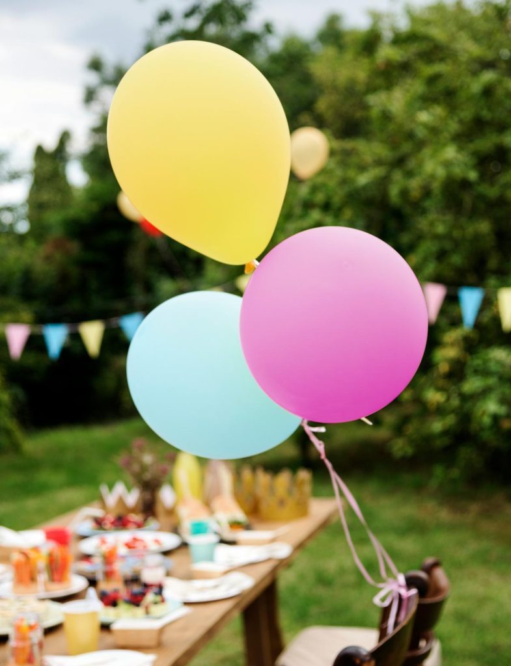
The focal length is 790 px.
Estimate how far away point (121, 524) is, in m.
3.043
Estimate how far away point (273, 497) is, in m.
3.246
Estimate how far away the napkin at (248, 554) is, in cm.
271.5
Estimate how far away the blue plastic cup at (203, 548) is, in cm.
261.1
